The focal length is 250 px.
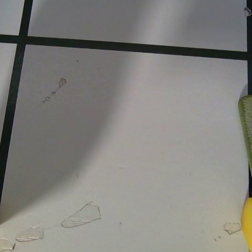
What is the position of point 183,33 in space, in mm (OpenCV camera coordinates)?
(25, -40, 108)

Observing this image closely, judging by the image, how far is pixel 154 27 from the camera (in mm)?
108

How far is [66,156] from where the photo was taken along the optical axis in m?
0.099

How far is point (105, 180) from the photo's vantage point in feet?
0.321

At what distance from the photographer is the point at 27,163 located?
98 millimetres

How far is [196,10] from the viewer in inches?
4.33

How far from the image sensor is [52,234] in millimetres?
94

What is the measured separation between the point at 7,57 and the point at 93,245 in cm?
8.5

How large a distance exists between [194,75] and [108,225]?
0.228 feet

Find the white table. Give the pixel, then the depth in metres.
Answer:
[135,125], 0.101 metres

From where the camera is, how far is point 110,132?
0.330 feet

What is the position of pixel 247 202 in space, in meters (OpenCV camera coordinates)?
(0.045, 0.028, 0.094)

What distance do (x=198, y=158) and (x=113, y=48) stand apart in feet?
0.191

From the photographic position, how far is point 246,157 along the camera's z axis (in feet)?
0.329

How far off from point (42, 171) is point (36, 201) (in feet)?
0.039
